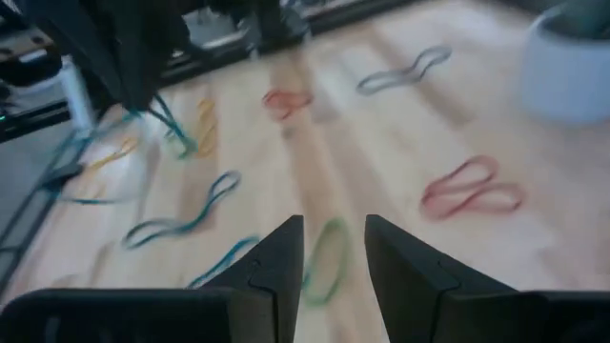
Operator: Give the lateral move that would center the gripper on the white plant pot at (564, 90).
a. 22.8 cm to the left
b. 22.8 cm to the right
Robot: b
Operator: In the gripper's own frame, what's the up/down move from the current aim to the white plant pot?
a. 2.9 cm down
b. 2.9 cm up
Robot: b
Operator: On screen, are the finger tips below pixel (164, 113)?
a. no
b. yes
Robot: b
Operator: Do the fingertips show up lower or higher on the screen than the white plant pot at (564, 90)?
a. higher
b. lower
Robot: b
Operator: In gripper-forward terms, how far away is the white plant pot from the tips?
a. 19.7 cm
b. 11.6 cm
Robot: a
